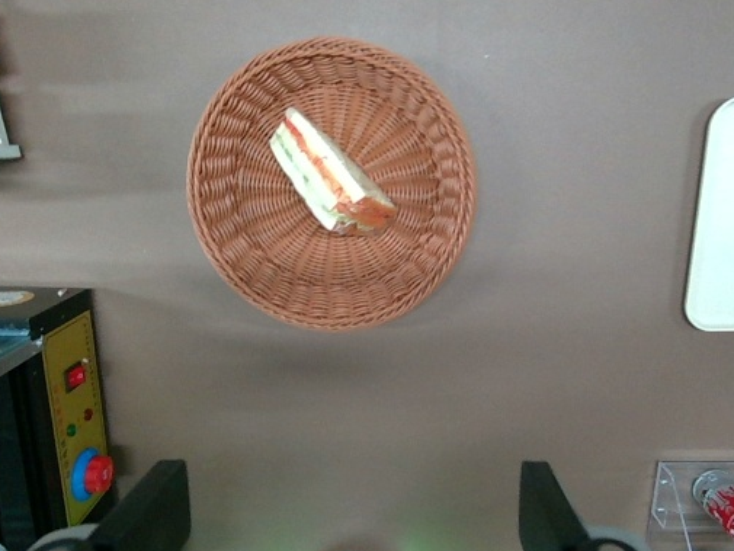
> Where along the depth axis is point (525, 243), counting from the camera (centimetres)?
63.6 centimetres.
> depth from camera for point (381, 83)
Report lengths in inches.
22.6 inches.
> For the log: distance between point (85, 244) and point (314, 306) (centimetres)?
27.4 centimetres.
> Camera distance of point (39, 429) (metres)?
0.575 metres.
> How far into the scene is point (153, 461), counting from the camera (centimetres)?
72.2 centimetres.
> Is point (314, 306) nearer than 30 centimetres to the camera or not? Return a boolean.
False
